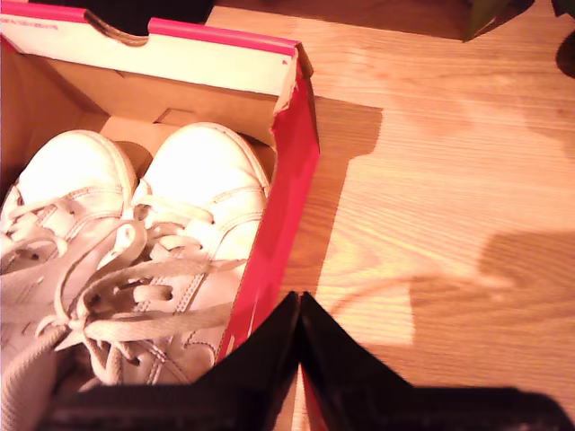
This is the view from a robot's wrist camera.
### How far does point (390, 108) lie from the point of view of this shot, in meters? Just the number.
0.308

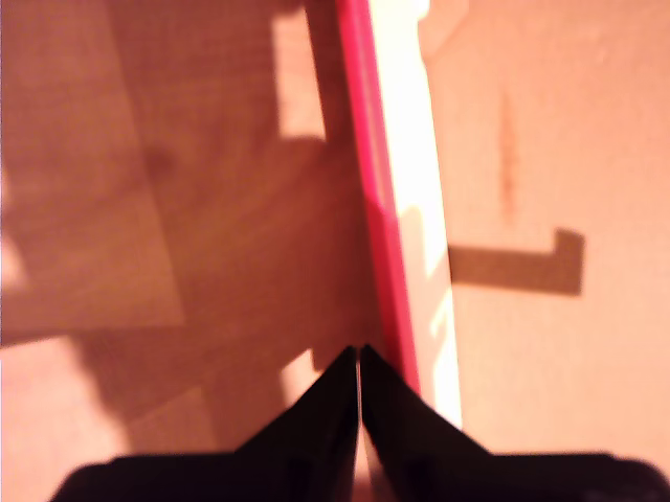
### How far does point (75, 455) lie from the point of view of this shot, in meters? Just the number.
0.144

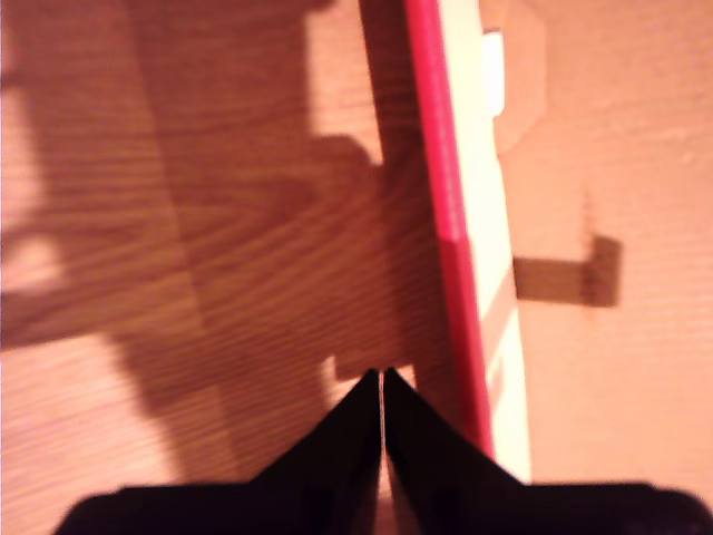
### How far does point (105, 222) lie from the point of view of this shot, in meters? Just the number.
0.144

